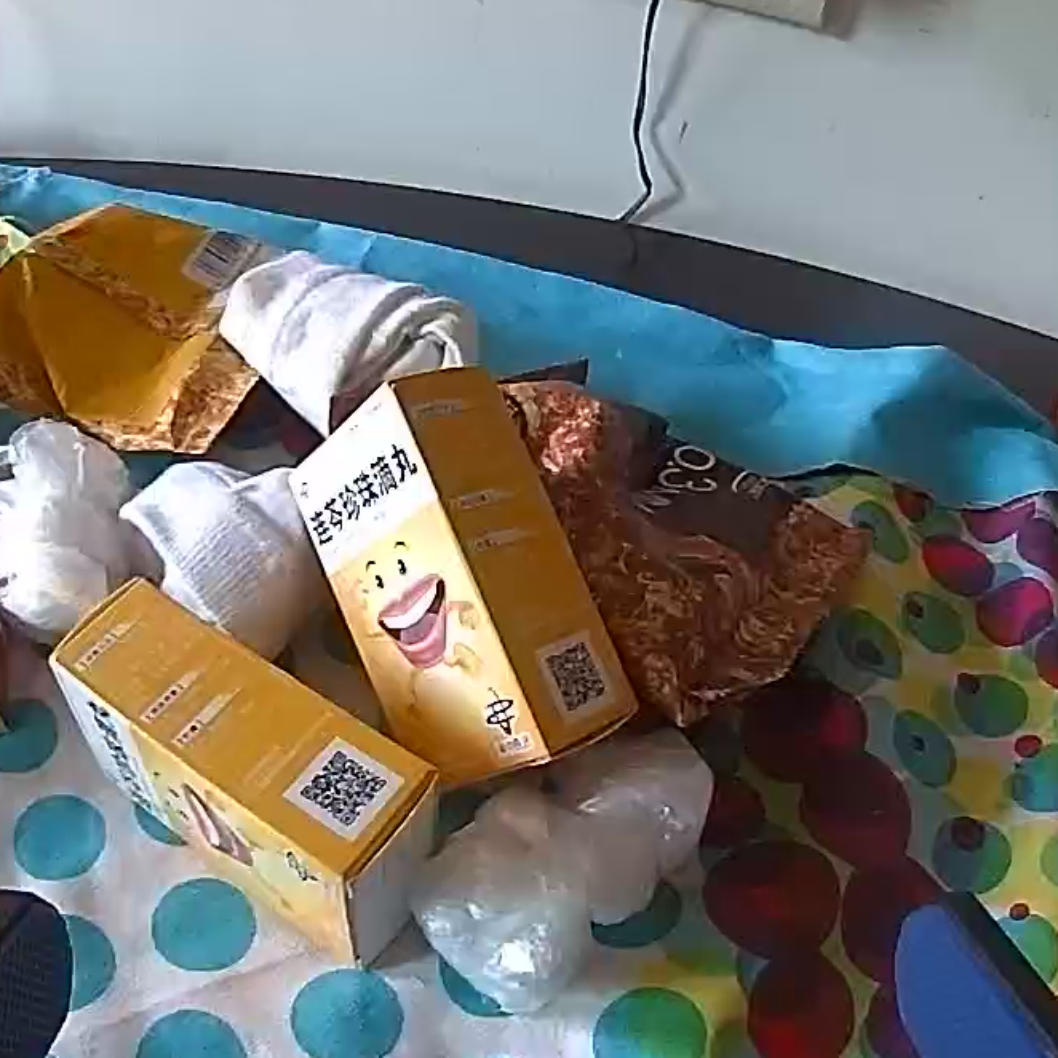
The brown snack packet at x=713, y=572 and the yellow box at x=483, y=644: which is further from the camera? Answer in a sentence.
In this photo, of the brown snack packet at x=713, y=572 and the yellow box at x=483, y=644, the more distant one is the brown snack packet.
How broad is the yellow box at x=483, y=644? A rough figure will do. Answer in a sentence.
Measured across, the yellow box at x=483, y=644 comes to 55 mm.
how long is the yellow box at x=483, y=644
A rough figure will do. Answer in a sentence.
Measured along its longest side, the yellow box at x=483, y=644 is about 84 mm.
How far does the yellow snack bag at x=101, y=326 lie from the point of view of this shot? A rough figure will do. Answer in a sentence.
The depth of the yellow snack bag at x=101, y=326 is 314 mm.
